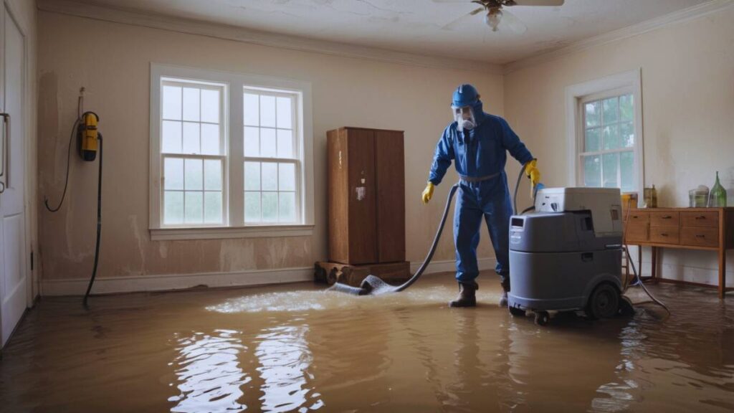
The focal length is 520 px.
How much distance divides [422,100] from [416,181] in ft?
3.54

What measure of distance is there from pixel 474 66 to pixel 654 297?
409cm

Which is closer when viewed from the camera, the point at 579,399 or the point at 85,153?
the point at 579,399

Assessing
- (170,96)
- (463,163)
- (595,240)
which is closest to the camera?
(595,240)

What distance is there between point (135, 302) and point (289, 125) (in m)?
2.58

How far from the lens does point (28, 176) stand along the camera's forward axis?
4.22 m

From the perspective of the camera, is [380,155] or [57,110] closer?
[57,110]

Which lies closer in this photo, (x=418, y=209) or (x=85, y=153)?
(x=85, y=153)

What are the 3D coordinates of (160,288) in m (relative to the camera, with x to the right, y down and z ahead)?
(-2.06, 0.82, 5.16)

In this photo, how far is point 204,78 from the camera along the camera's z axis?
5426mm

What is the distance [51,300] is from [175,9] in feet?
9.64

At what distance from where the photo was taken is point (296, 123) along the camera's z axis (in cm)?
600

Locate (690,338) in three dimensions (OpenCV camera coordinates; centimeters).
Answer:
(191, 78, 305)

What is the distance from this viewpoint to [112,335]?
328 cm

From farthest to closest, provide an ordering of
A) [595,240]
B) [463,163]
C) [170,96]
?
[170,96] > [463,163] > [595,240]

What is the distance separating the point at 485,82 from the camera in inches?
284

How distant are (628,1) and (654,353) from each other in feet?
12.1

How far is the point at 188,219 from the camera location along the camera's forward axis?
537 centimetres

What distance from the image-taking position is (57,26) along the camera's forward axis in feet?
15.8

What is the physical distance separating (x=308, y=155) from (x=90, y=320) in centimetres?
294

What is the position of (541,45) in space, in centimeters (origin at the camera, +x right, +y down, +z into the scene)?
(215, -198, 636)

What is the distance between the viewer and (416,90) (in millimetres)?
6719

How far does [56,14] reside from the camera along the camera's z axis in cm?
479
